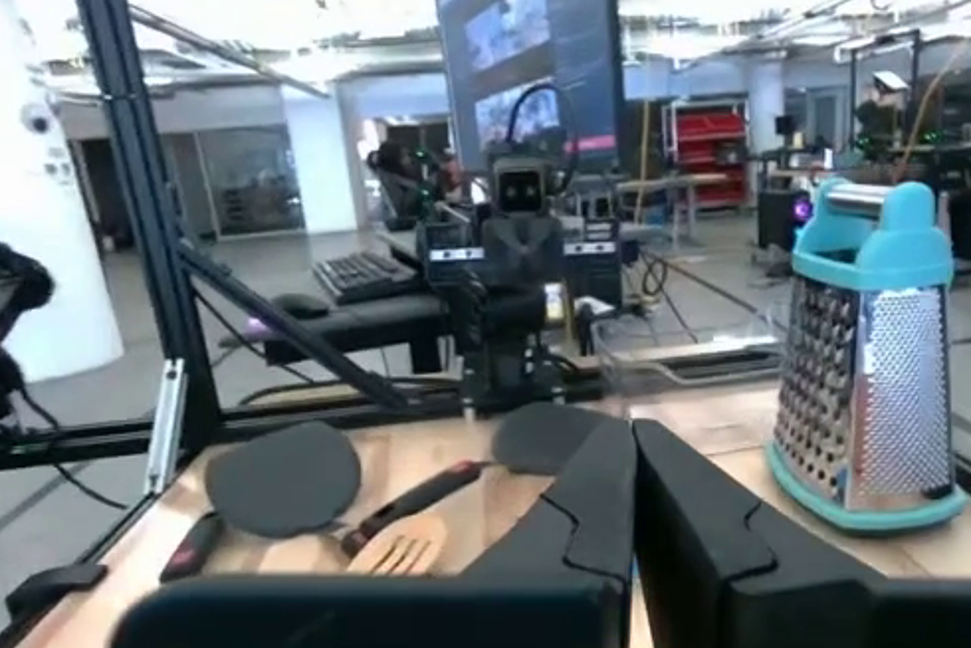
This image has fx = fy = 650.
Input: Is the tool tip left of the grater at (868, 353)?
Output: yes
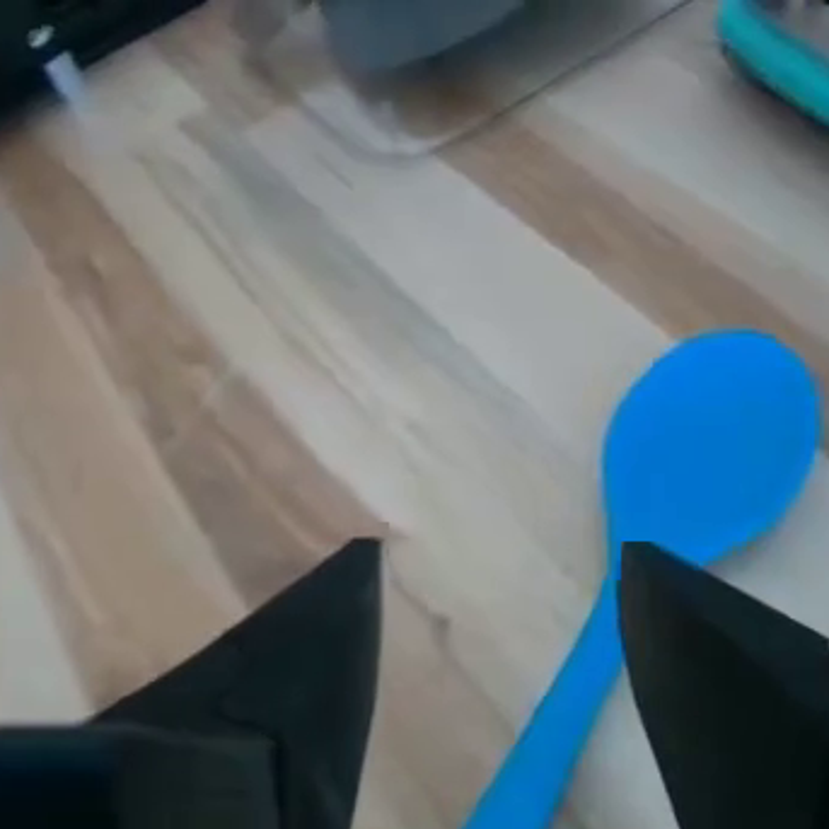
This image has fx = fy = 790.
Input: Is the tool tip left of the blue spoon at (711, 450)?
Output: yes
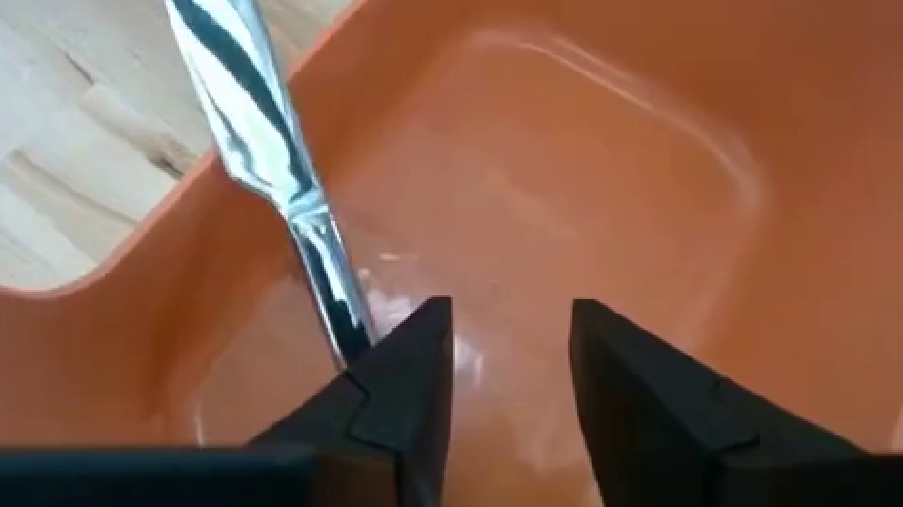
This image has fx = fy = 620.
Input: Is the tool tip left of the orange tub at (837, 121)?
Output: yes
